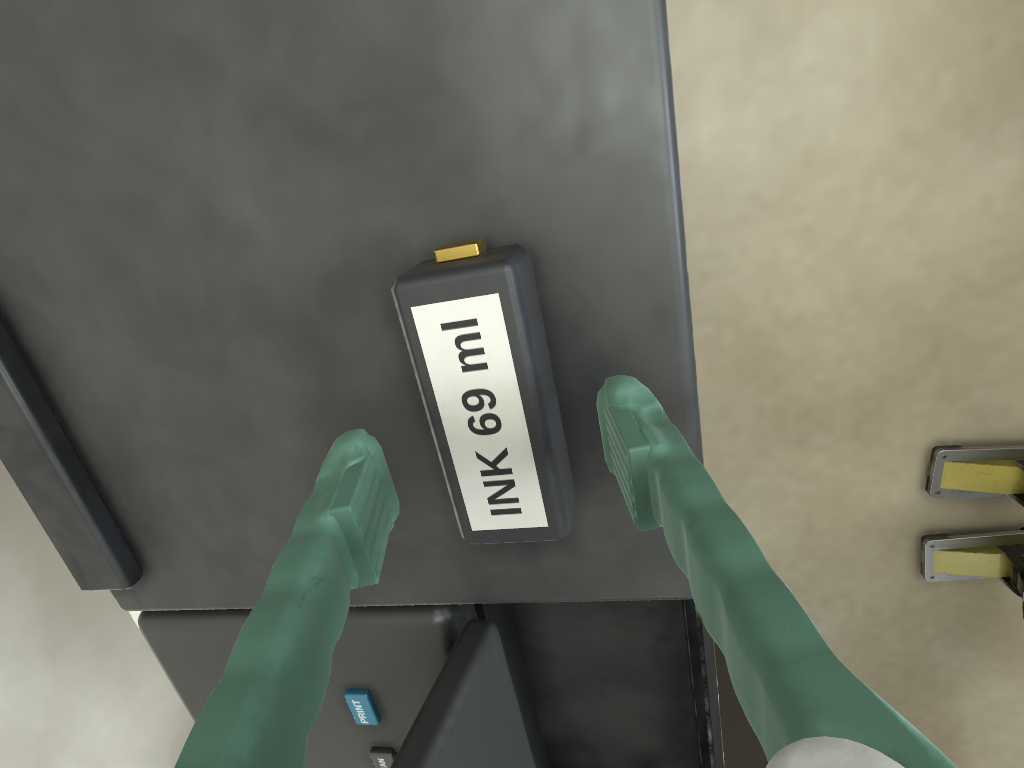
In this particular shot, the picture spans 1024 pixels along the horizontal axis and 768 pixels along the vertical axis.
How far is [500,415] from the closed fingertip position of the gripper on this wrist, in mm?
19

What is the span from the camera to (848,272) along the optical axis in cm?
94.8

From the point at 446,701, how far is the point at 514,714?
0.069 m

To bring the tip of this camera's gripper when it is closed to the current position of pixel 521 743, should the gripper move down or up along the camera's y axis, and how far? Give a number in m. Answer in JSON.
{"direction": "down", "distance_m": 0.170}

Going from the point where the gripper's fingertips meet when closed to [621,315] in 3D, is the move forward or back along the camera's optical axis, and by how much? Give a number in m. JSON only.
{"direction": "forward", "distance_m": 0.029}

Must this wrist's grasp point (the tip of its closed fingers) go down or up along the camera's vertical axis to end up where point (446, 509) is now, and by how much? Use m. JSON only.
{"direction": "down", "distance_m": 0.036}

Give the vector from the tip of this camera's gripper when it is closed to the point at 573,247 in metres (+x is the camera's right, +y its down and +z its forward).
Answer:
(0.027, -0.071, 0.022)

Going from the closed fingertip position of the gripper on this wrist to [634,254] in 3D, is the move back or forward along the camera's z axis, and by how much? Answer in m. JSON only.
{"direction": "forward", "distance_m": 0.019}

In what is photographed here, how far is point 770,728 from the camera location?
0.078 meters

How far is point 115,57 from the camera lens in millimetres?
199

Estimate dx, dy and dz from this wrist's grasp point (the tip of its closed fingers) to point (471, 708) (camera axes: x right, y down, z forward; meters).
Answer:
(-0.013, 0.122, 0.068)

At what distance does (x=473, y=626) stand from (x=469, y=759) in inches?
2.14

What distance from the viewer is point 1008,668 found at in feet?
3.967

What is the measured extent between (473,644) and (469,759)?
45mm

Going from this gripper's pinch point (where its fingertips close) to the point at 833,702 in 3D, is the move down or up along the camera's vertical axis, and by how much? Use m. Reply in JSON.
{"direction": "down", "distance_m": 0.019}

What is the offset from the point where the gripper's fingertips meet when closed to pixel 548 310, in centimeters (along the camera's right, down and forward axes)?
(1.9, -4.9, 3.3)

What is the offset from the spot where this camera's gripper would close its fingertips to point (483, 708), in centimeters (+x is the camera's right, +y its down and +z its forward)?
(-0.8, 12.9, 7.9)

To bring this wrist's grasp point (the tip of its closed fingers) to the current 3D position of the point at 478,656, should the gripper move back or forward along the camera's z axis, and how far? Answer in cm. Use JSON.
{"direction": "forward", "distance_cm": 8.1}

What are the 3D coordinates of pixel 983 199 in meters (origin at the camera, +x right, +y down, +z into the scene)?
(0.747, -0.292, 0.872)

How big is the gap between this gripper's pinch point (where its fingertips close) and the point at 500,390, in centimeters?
2.3
